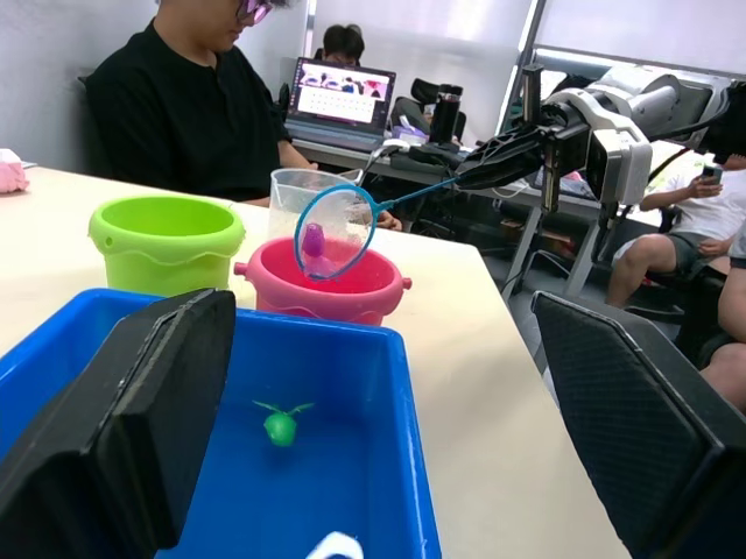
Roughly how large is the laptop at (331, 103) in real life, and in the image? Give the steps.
Actual size ≈ 30.0 cm
Opposite edges: (292, 96), (388, 114)
Size in the image = √((388 − 292)² + (114 − 96)²) = 98 px
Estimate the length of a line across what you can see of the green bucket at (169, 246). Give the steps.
Actual size ≈ 10.2 cm
Opposite edges: (96, 246), (239, 246)
Size in the image = 239 − 96 = 143 px
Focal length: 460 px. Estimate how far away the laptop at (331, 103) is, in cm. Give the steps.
Depth = focal length × actual size / size in the image = 460 × 30.0 / 98 = 140.8 cm
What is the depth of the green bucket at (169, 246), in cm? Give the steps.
Depth = focal length × actual size / size in the image = 460 × 10.2 / 143 = 32.8 cm
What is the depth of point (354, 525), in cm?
21.9
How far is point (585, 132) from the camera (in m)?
0.307
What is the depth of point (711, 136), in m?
0.371
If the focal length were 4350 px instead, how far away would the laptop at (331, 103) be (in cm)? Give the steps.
Depth = focal length × actual size / size in the image = 4350 × 30.0 / 98 = 1331.6 cm
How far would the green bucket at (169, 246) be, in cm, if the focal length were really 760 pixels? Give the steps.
Depth = focal length × actual size / size in the image = 760 × 10.2 / 143 = 54.2 cm
